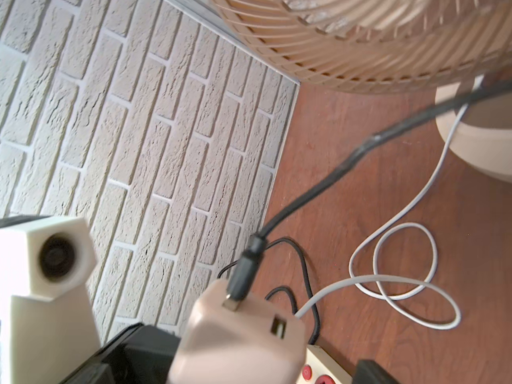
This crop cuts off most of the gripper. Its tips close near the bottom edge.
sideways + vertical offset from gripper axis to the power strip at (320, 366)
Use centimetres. right 9.9 centimetres, down 19.1 centimetres
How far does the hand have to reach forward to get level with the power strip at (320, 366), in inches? 6.0 inches
